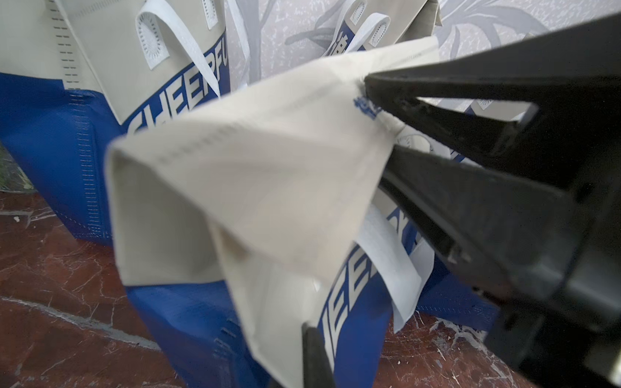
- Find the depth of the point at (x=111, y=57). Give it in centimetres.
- About 14.4 centimetres
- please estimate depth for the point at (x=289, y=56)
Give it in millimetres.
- About 526 millimetres
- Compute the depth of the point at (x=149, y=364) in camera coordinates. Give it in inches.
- About 8.6 inches
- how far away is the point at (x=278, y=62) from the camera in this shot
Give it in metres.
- About 0.530 metres
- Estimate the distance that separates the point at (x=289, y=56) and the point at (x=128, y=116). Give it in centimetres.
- About 43.4 centimetres
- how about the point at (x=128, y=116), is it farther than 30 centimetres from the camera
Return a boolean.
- False
